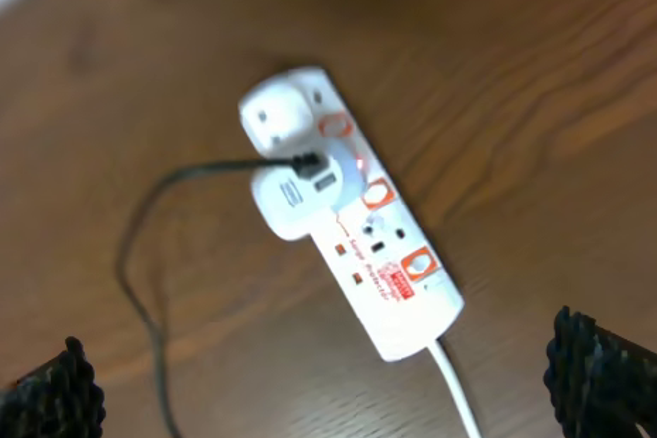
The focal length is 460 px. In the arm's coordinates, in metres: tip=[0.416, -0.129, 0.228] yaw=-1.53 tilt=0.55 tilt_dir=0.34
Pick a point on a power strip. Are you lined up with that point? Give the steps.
Power strip: pixel (377, 252)
Going straight down, the gripper lands at: (365, 290)
Error right in the picture ≈ 0.008 m
Error up in the picture ≈ 0.026 m
Picture right, in the arm's axes = (cos(yaw), sin(yaw)) = (cos(-1.53), sin(-1.53)) = (0.041, -0.999)
Picture up, in the arm's axes = (-sin(yaw), cos(yaw)) = (0.999, 0.041)
Move = error right * picture right + error up * picture up = 0.008 * (0.041, -0.999) + 0.026 * (0.999, 0.041) = (0.026, -0.007) m
Goal = tip + move = (0.416, -0.129) + (0.026, -0.007) = (0.442, -0.136) m
Length of the move = sqrt(0.026^2 + (-0.007)^2) = 0.027 m
Lined up (within 0.02 m)? 0.027 >= 0.02, so no
